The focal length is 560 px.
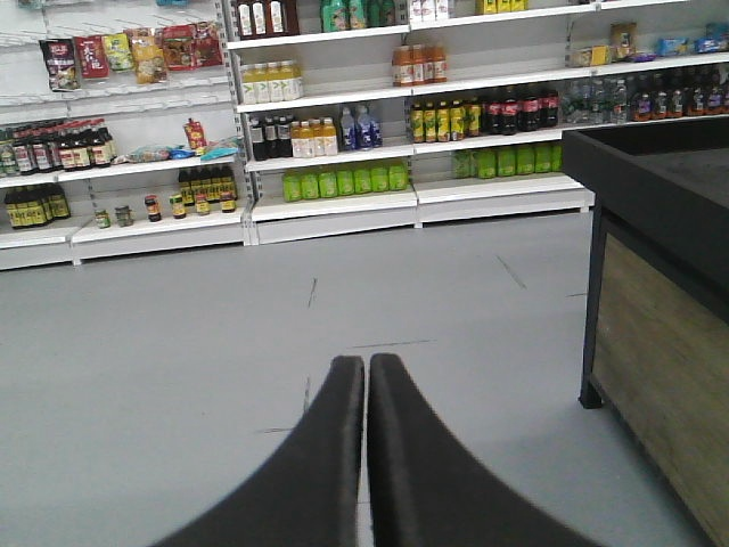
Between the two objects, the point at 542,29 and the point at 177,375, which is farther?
the point at 542,29

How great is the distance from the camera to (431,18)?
279.7cm

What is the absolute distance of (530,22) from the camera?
304.2 cm

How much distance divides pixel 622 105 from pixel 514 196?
0.74 m

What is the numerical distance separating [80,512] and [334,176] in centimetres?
211.7

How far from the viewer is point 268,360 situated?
6.349 ft

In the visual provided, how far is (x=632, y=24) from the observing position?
3.01 meters

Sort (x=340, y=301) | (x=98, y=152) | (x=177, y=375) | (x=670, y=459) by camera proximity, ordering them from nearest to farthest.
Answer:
(x=670, y=459) < (x=177, y=375) < (x=340, y=301) < (x=98, y=152)

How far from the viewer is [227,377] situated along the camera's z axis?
1862 mm

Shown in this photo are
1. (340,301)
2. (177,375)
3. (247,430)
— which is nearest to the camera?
(247,430)

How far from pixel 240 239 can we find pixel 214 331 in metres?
0.94

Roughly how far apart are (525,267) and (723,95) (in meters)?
1.50

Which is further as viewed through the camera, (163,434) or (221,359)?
(221,359)

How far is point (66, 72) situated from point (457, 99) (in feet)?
6.84

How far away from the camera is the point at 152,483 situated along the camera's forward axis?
143.9 cm

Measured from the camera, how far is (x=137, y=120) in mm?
3197

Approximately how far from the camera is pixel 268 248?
2.96 metres

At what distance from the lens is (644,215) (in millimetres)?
1015

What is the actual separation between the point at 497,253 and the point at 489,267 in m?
0.17

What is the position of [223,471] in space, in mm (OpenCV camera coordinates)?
(-351, 550, 1454)

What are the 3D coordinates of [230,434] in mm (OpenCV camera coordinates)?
(-365, 499, 1588)

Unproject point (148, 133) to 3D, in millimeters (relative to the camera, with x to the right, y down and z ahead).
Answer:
(-1212, -703, 3235)
